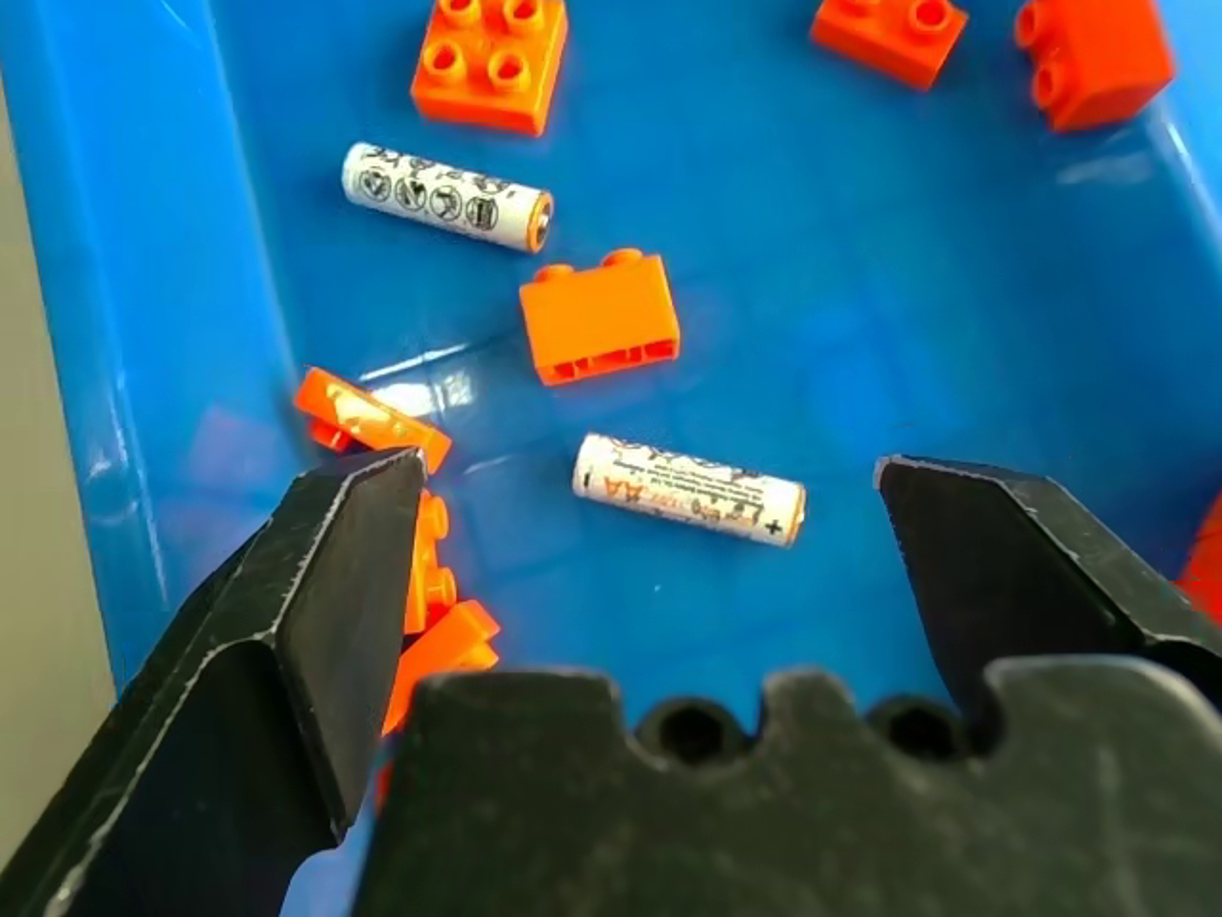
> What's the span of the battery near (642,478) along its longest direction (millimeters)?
47 mm
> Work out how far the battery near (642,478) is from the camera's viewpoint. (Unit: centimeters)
15.5 cm
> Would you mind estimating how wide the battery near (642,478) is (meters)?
0.013 m
